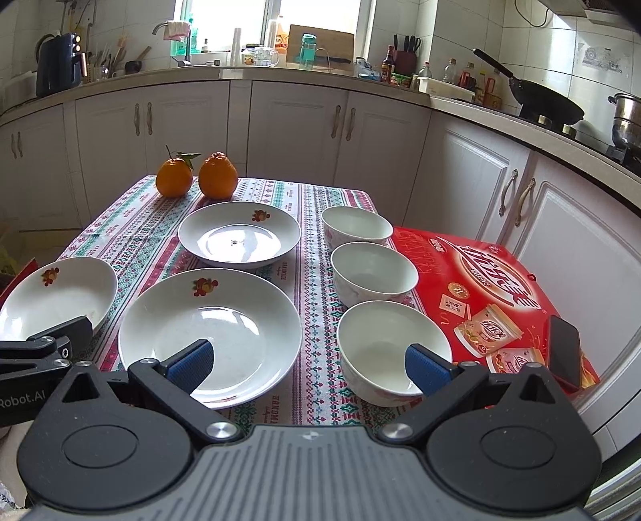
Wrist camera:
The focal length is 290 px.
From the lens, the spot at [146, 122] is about 987mm away.
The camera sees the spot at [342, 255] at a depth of 379mm.
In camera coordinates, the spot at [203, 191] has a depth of 552mm.
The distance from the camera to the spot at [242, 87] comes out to 970mm.
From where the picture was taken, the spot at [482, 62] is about 1064mm away.
